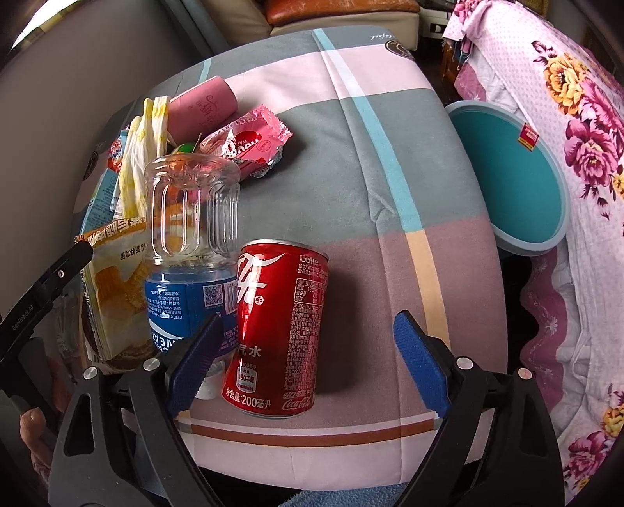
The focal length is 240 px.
Input: To pick up the red Coke can, how wide is it across? Answer in a sentence.
Output: To grasp the red Coke can, the gripper must open about 1.7 inches.
